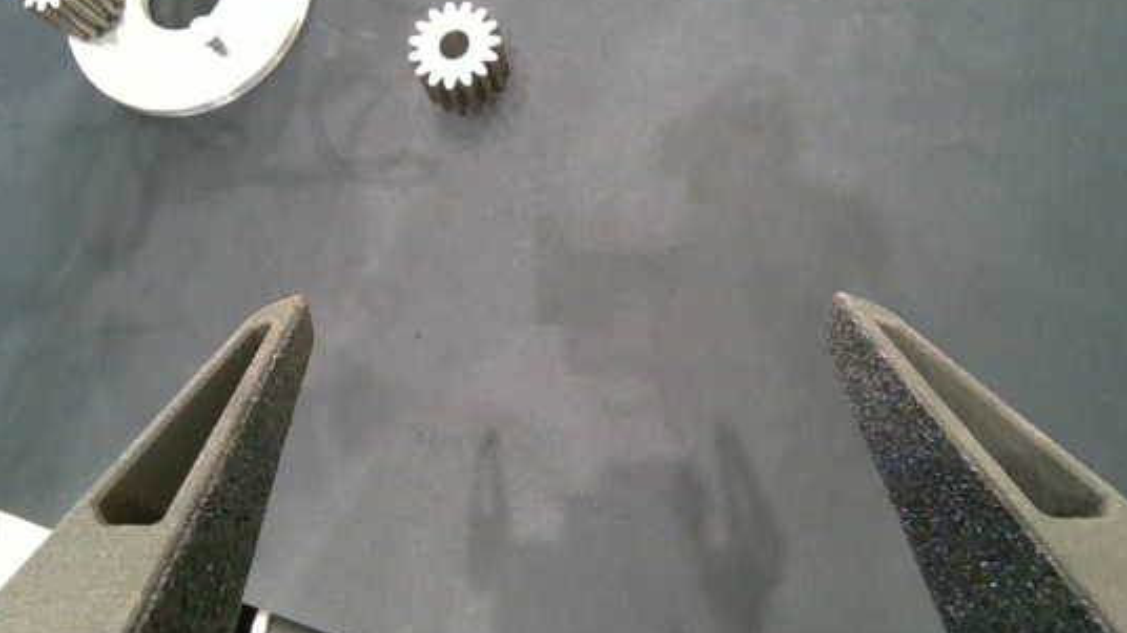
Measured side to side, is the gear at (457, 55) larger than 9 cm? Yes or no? no
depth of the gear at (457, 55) 312 mm or so.
